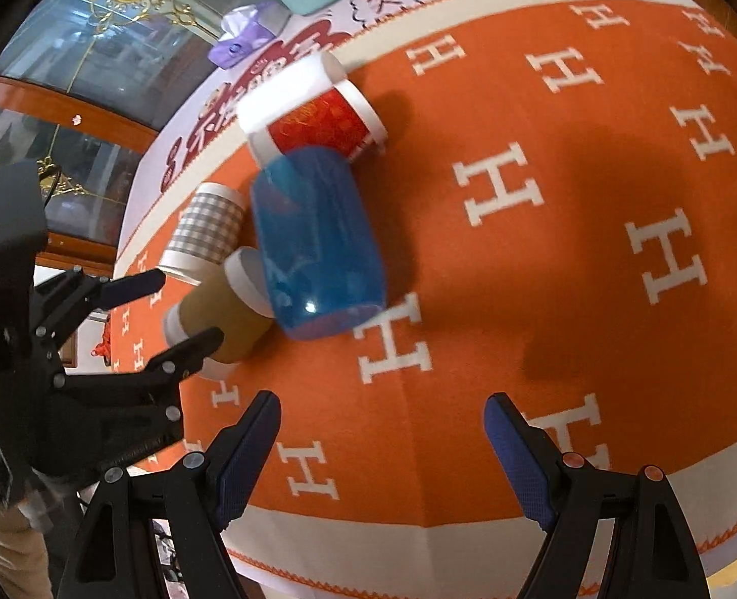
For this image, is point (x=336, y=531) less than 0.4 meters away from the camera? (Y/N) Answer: Y
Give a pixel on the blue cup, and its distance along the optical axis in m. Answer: (x=317, y=238), 0.152 meters
